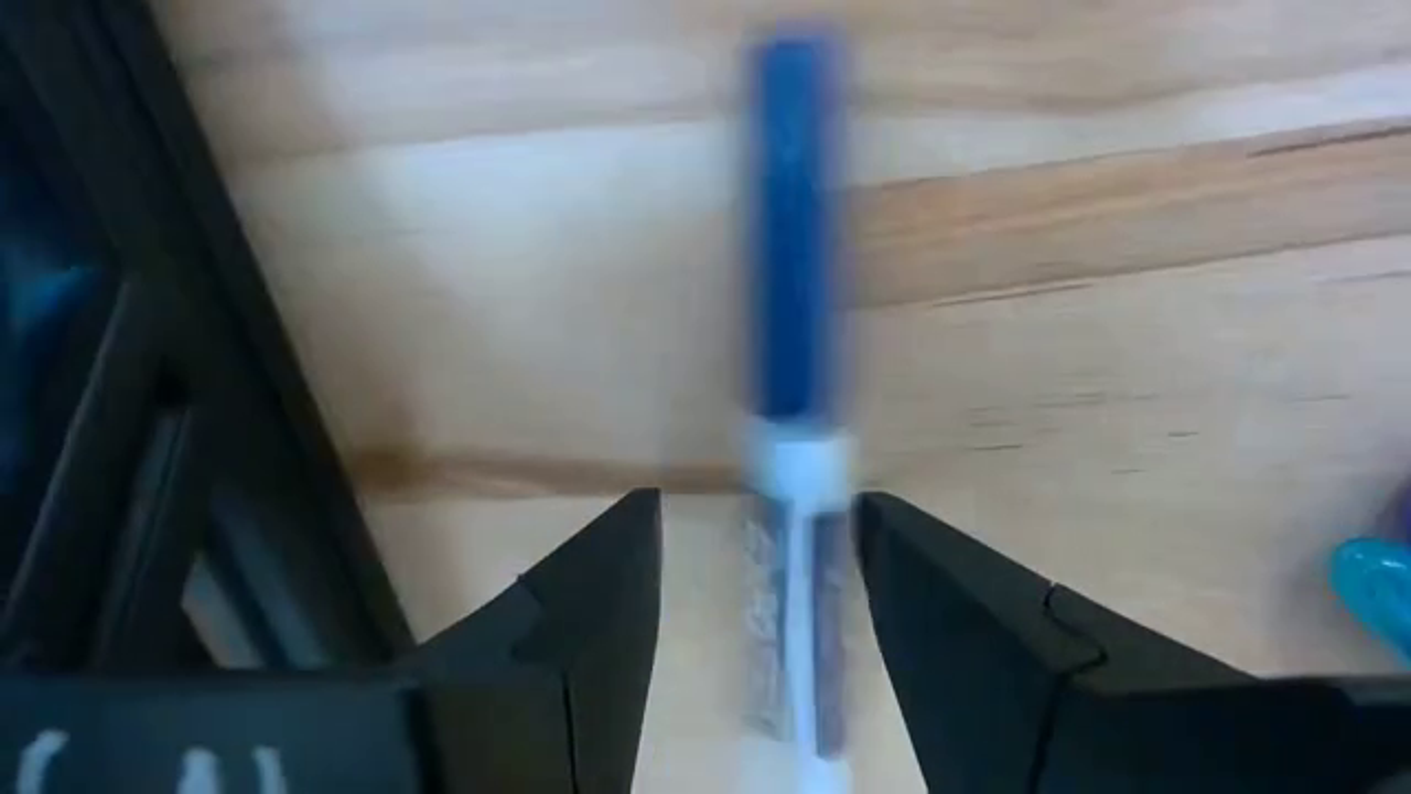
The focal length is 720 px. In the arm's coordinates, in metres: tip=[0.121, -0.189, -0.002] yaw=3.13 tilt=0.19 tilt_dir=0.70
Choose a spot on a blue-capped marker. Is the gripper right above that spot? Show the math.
Blue-capped marker: at (785, 442)
Going straight down, the gripper lands at: (779, 508)
Error right in the picture ≈ 0.001 m
Error up in the picture ≈ 0.013 m
Picture right, in the arm's axes = (cos(yaw), sin(yaw)) = (cos(3.13), sin(3.13)) = (-1.000, 0.012)
Picture up, in the arm's axes = (-sin(yaw), cos(yaw)) = (-0.012, -1.000)
Move = error right · picture right + error up · picture up = 0.001 · (-1.000, 0.012) + 0.013 · (-0.012, -1.000) = (-0.001, -0.013) m
Goal = tip + move = (0.121, -0.189) + (-0.001, -0.013) = (0.120, -0.202) m
Distance to move = √((-0.001)² + (-0.013)²) = 0.013 m
Lined up (within 0.02 m)? 0.013 < 0.02, so yes
